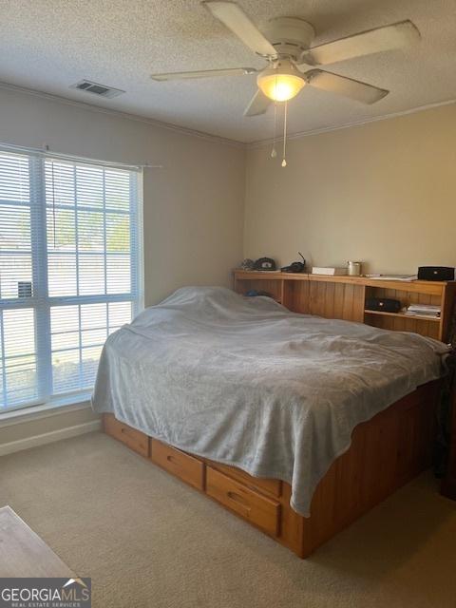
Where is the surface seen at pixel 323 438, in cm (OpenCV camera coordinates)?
(42, 59, 186)

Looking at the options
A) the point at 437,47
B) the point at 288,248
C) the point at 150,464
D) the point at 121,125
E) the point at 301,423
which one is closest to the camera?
the point at 301,423

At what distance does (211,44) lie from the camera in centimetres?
220

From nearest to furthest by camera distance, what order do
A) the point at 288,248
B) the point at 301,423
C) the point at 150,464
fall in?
1. the point at 301,423
2. the point at 150,464
3. the point at 288,248

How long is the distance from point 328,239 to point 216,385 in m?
2.05

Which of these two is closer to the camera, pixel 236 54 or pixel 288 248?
pixel 236 54

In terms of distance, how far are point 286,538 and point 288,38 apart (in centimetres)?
238

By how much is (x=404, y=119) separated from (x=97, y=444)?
11.1ft

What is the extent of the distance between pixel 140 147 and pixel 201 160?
2.18 ft

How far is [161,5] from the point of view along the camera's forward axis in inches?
73.1

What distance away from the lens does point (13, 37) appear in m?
2.16

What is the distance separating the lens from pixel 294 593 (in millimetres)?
1772

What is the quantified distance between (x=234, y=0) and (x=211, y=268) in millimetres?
2544

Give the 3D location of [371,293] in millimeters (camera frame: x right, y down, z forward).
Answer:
(1160, -88, 3389)

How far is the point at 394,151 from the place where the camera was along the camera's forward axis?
3289 mm

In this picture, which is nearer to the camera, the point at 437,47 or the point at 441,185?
the point at 437,47

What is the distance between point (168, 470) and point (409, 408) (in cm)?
156

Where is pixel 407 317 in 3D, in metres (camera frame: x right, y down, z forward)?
(1.36, 0.10, 3.19)

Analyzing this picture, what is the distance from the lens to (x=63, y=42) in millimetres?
2215

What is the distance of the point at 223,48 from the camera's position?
7.36 ft

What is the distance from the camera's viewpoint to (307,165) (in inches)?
152

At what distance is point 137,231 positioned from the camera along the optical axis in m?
3.61

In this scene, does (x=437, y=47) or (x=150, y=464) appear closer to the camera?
(x=437, y=47)
